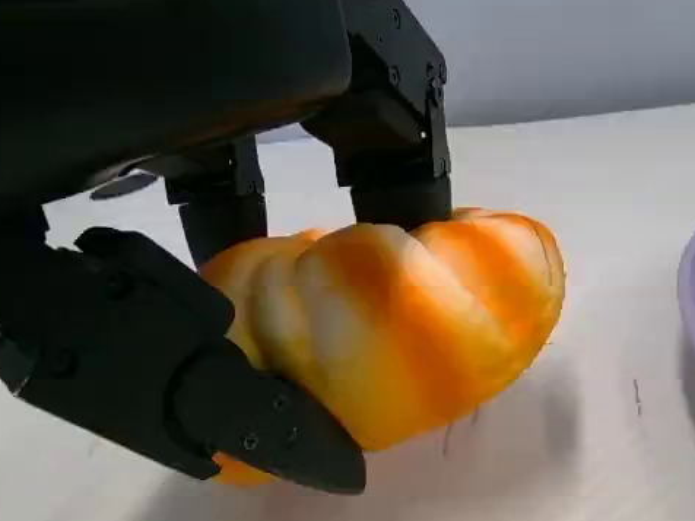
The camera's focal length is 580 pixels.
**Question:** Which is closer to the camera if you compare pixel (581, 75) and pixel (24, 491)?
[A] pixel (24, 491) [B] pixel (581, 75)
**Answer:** A

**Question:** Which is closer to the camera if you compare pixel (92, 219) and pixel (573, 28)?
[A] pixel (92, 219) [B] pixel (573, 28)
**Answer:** B

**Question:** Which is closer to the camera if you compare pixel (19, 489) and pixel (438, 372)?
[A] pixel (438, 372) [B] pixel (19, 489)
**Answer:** A

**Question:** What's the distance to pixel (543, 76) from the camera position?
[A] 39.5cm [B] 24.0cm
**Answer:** A

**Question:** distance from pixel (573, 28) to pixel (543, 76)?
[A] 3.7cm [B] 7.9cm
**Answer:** A

